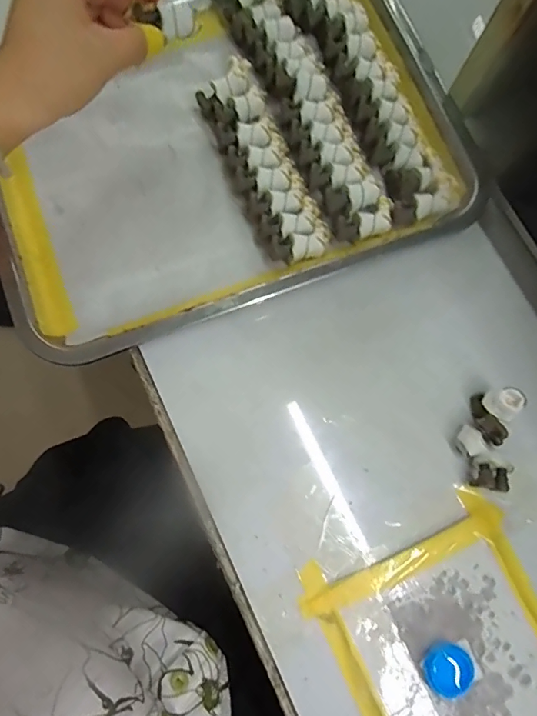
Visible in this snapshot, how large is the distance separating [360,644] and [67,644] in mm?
176

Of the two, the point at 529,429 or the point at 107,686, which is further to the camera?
the point at 529,429

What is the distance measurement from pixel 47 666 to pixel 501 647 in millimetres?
267

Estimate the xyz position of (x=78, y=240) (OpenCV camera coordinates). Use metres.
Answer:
(-0.142, -0.086, 0.313)

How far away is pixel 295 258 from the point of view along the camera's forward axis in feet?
1.015

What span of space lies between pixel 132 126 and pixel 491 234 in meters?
0.286

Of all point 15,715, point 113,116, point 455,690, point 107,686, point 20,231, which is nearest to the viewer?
point 15,715

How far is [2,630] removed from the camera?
18.4 centimetres

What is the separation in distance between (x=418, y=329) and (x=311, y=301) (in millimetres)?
83

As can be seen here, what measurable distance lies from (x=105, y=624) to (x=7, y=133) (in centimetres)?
31.6

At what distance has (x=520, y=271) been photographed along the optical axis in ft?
1.129

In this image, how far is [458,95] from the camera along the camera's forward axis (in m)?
0.343

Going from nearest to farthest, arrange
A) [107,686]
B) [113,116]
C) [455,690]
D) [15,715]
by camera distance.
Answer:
[15,715]
[107,686]
[455,690]
[113,116]

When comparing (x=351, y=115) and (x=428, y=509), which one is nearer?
(x=428, y=509)

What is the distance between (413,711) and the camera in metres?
0.260

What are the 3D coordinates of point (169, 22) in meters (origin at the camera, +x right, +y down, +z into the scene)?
(-0.068, -0.222, 0.297)

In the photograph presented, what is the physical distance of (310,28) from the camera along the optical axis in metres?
0.361

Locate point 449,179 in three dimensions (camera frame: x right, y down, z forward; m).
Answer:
(0.127, -0.126, 0.329)

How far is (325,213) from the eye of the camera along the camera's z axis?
33.2 cm

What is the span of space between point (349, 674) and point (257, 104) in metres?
0.398

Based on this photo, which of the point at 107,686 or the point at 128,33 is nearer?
the point at 107,686

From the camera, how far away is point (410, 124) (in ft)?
1.127

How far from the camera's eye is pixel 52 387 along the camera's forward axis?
1069 mm
